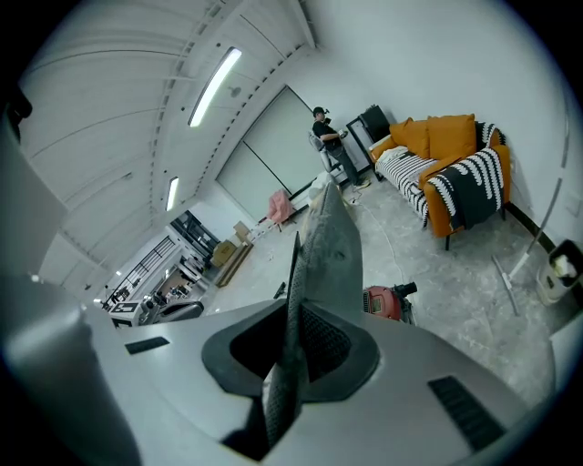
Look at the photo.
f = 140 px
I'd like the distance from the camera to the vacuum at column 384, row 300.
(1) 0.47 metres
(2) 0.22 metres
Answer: (1)
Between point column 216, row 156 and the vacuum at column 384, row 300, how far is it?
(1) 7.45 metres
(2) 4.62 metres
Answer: (2)
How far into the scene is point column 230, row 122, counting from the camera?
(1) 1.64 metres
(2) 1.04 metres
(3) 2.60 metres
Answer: (3)
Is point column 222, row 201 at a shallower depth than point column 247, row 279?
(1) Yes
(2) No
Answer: (2)
